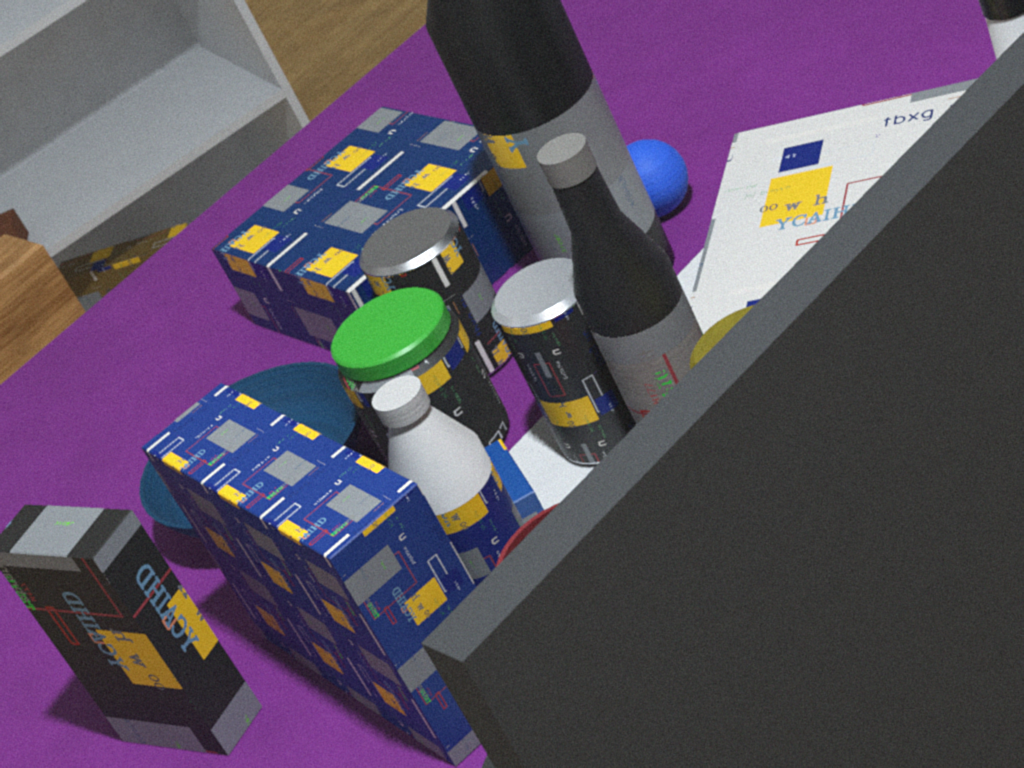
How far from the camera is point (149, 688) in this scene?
4.461 feet

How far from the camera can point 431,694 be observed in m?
1.259

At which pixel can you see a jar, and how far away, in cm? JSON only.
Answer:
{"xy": [421, 351], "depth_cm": 144.9}

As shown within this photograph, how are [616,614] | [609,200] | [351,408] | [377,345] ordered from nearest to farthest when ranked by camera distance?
[616,614], [609,200], [377,345], [351,408]

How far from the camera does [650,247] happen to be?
4.363 ft

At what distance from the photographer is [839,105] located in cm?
167.5

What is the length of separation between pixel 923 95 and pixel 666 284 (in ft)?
1.302

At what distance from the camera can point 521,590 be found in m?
0.692

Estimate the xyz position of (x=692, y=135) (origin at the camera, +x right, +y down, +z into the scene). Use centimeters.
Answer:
(13.7, -18.8, 172.8)

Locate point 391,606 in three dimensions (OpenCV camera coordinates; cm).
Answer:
(-6.5, 12.0, 122.7)

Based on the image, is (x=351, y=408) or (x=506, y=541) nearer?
(x=506, y=541)

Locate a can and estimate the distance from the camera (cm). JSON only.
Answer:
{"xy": [562, 360], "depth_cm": 139.8}

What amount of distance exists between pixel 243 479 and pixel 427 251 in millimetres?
290

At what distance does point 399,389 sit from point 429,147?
466 mm

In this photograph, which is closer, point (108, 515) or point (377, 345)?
point (108, 515)

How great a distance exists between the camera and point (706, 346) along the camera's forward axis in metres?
1.306

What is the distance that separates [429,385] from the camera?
1456 mm

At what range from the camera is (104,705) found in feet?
4.604

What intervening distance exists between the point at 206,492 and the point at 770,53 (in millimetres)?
681
